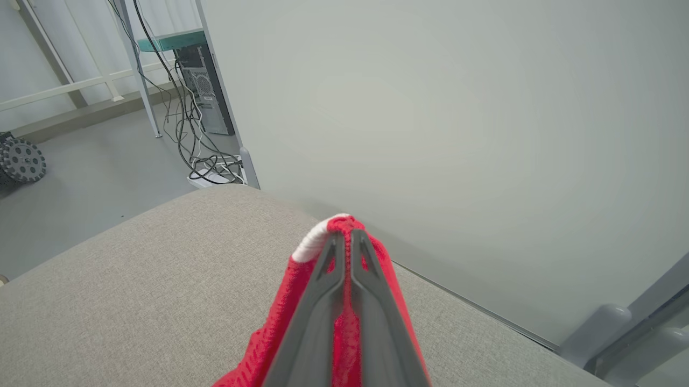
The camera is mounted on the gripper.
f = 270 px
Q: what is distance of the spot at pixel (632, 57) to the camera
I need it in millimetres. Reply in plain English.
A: The spot at pixel (632, 57) sits about 232 mm away.
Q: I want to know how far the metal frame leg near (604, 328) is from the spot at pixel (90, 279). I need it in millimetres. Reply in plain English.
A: Close to 717 mm.
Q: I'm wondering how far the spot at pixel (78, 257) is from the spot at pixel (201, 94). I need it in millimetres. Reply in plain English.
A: I get 968 mm.
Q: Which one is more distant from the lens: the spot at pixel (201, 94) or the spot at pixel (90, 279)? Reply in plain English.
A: The spot at pixel (201, 94), it's more distant.
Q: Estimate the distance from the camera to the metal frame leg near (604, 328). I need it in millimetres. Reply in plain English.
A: Close to 388 mm.
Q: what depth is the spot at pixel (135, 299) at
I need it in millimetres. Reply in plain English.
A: Close to 279 mm.
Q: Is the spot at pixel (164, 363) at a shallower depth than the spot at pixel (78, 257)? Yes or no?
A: Yes
